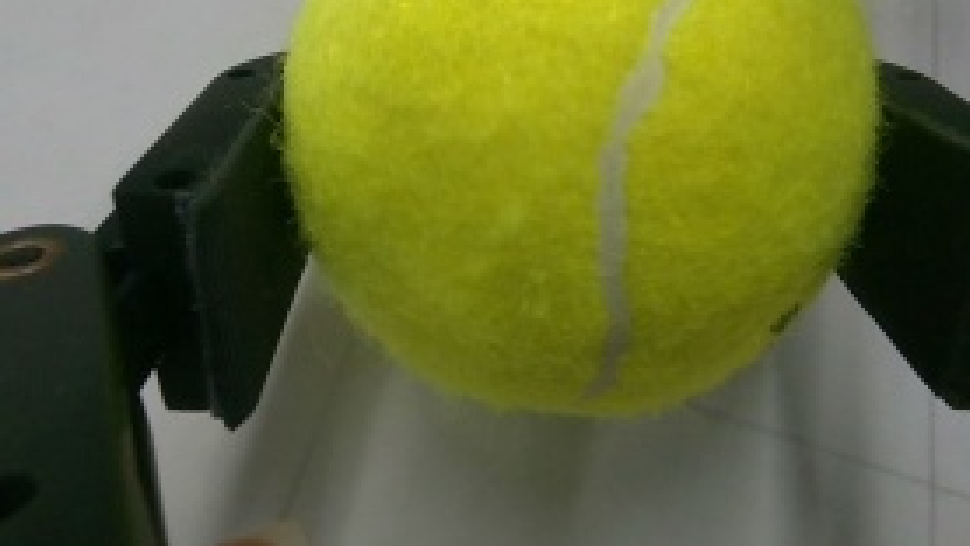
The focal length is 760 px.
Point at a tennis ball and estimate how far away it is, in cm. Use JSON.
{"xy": [579, 78], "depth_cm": 5.4}
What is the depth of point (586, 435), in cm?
11.3
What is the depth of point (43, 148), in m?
0.120
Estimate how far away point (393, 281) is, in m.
0.063
